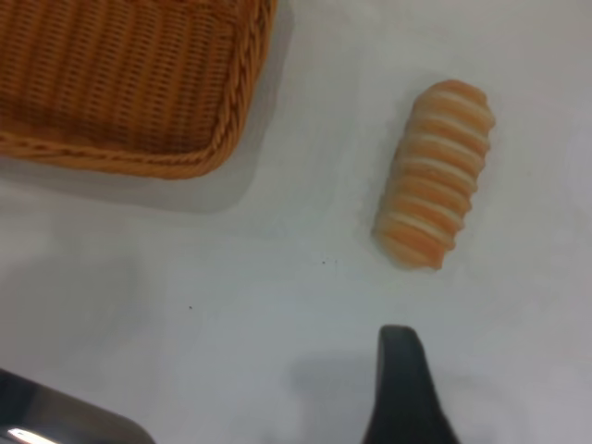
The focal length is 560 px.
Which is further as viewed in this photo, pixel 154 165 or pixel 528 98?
pixel 528 98

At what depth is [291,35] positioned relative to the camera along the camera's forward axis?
465 millimetres

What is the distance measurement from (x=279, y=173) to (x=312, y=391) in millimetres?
165

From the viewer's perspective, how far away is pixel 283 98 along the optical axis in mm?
452

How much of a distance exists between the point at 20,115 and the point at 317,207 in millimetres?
237

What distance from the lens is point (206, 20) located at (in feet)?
1.49

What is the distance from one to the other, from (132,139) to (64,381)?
0.18 metres

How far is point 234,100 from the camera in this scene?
1.160 ft

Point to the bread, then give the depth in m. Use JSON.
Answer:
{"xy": [434, 177], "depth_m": 0.397}

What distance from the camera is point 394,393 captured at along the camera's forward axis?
95 millimetres

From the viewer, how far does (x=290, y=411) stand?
39.7cm

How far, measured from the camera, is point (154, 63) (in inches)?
17.46

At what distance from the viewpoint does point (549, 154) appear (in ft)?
1.47

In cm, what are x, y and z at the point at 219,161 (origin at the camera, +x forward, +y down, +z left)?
(34.4, -4.0, 4.4)

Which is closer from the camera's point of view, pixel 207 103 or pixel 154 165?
pixel 154 165

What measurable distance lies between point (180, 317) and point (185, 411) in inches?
2.55

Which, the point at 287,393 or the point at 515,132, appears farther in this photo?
the point at 515,132

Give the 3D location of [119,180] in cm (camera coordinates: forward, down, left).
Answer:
(43.2, -3.5, 13.1)
